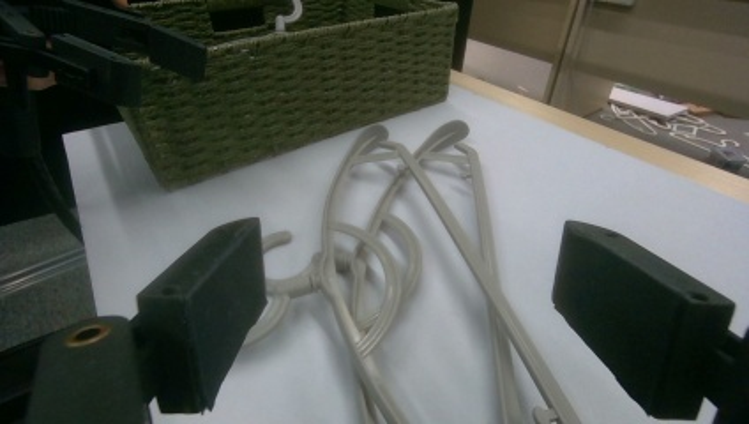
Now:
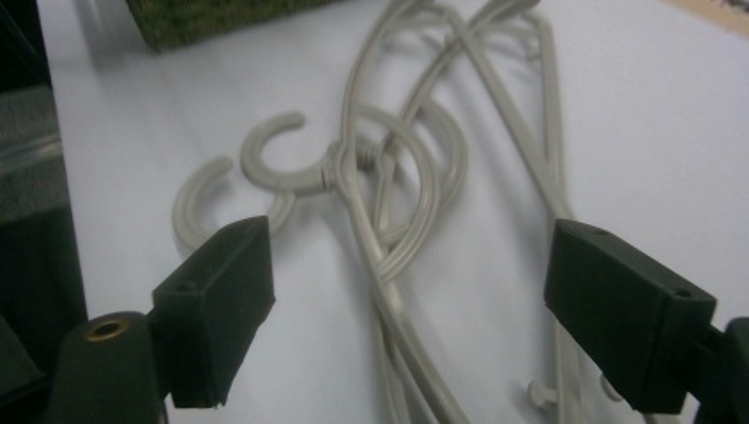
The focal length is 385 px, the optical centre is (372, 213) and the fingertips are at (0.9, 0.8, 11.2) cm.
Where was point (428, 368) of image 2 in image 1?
[402, 421]
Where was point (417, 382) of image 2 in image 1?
out of view
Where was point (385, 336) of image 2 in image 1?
[367, 399]
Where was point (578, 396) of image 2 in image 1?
out of view
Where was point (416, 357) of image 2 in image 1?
[392, 413]
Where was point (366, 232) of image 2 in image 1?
[346, 319]
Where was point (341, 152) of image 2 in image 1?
[323, 259]
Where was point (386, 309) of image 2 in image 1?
[366, 376]
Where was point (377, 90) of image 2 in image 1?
[348, 210]
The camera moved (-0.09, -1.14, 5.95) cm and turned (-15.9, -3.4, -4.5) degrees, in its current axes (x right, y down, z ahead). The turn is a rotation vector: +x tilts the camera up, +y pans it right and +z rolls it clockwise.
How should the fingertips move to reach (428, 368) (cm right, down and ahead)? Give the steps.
Match in image 1: (402, 421)
Lens distortion: small
Without the rotation = (402, 421) rotated by (15.9, 3.4, 4.5) degrees = (410, 301)
Parallax in y = 301 - 368 = -67 px
Pixels from centre = 301 - 213 = 88 px
Depth = (focal length * move down - pixels from centre * move ahead) / parallax = (385 * (-1.14) - 88 * 5.95) / (-67) = (-438.9 - 523.6) / (-67) = -962.5 / (-67) = 14.4 cm
Right of the camera = (x - centre x) * depth / focal length = (428 - 372) * 14.4 / 385 = 2.1 cm
Down from the camera = (y - centre y) * depth / focal length = (368 - 213) * 14.4 / 385 = 5.8 cm
From the fingertips = (right, down, depth) - fingertips = (2.1, 5.8, 14.4) - (0.9, 0.8, 11.2) = (1.2, 5.0, 3.2) cm
Between the fingers? no
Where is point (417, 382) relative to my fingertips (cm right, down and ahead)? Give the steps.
Match in image 1: out of view, so can't triangulate
Depth by eye ~ 15.1 cm
Right of the camera = (x - centre x) * depth / focal length = (417 - 372) * 15.1 / 385 = 1.8 cm
Down from the camera = (y - centre y) * depth / focal length = (382 - 213) * 15.1 / 385 = 6.6 cm
From the fingertips = (right, down, depth) - fingertips = (1.8, 6.6, 15.1) - (0.9, 0.8, 11.2) = (0.9, 5.8, 3.9) cm
Between the fingers? no
